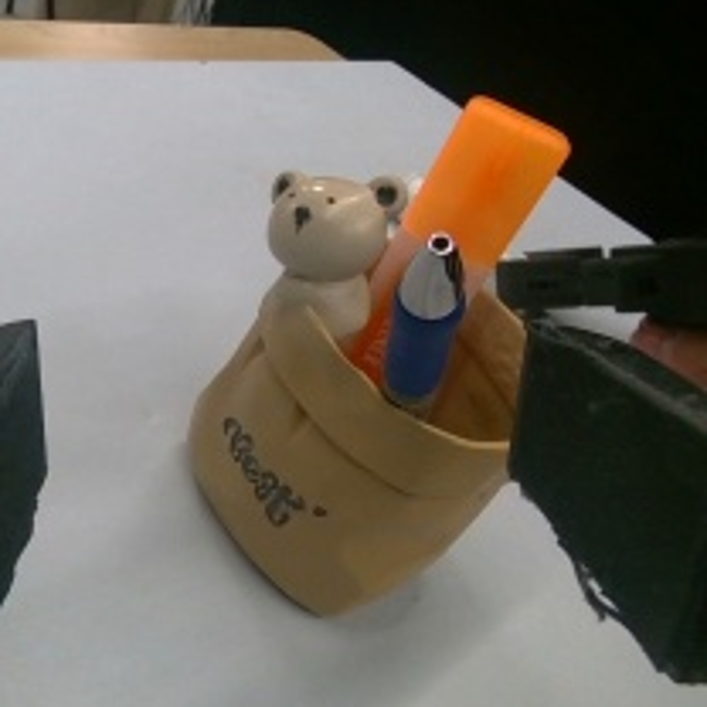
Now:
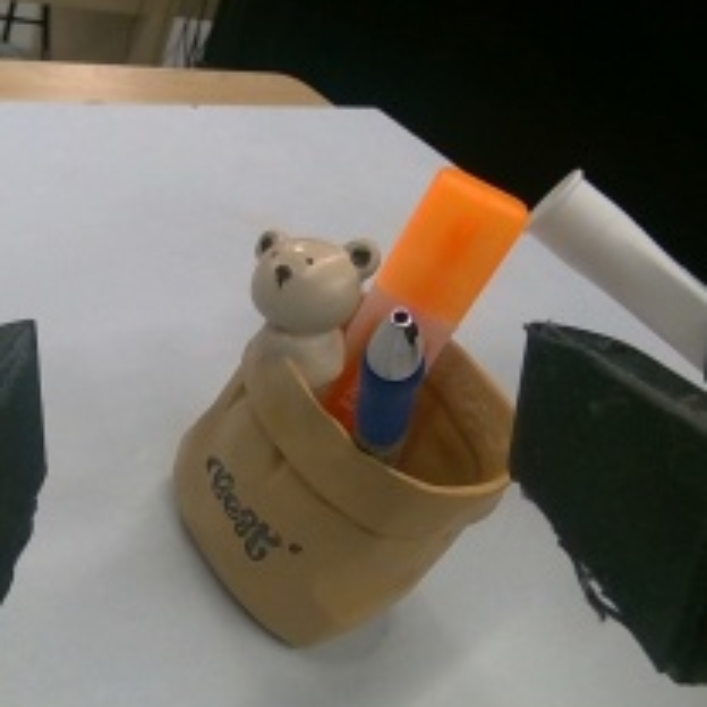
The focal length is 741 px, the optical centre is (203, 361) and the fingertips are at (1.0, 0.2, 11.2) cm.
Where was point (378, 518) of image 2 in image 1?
[409, 476]
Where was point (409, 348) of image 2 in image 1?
[448, 283]
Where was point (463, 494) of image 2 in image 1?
[501, 449]
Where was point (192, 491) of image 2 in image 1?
[208, 454]
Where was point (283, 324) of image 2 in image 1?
[303, 271]
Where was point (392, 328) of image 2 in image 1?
[431, 258]
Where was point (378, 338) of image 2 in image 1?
[412, 274]
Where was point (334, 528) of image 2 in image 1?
[362, 488]
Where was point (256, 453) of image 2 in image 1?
[276, 411]
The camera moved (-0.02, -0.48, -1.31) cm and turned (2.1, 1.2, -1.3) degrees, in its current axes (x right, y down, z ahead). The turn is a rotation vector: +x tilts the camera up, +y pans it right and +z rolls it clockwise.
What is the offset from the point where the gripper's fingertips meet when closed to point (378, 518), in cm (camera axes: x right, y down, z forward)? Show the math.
Match in image 1: (409, 476)
Lens distortion: small
With the camera's turn undone = (409, 476) rotated by (-2.1, -1.2, 1.3) degrees = (391, 508)
Disparity in x = 391 - 378 = 13 px
Pixels from centre = 391 - 203 = 188 px
Depth = (focal length * move right - pixels from centre * move ahead) / disparity = (741 * (-0.02) - 188 * (-1.31)) / 13 = (-14.82 - (-246.28)) / 13 = 231.46 / 13 = 17.8 cm
Right of the camera = (x - centre x) * depth / focal length = (378 - 203) * 17.8 / 741 = 4.2 cm
Down from the camera = (y - centre y) * depth / focal length = (518 - 361) * 17.8 / 741 = 3.8 cm
From the fingertips = (right, down, depth) - fingertips = (4.2, 3.8, 17.8) - (1.0, 0.2, 11.2) = (3.2, 3.6, 6.6) cm
Between the fingers? no
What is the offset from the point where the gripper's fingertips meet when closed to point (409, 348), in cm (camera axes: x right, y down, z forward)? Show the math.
Match in image 1: (448, 283)
Lens distortion: small
With the camera's turn undone = (448, 283) rotated by (-2.1, -1.2, 1.3) degrees = (432, 316)
Disparity in y = 316 - 348 = -32 px
Pixels from centre = 316 - 361 = -45 px
Depth = (focal length * move down - pixels from centre * move ahead) / disparity = (741 * (-0.48) - (-45) * (-1.31)) / (-32) = (-355.68 - 58.95) / (-32) = -414.63 / (-32) = 13.0 cm
Right of the camera = (x - centre x) * depth / focal length = (409 - 203) * 13.0 / 741 = 3.6 cm
Down from the camera = (y - centre y) * depth / focal length = (348 - 361) * 13.0 / 741 = -0.2 cm
From the fingertips = (right, down, depth) - fingertips = (3.6, -0.2, 13.0) - (1.0, 0.2, 11.2) = (2.6, -0.4, 1.8) cm
Between the fingers? no
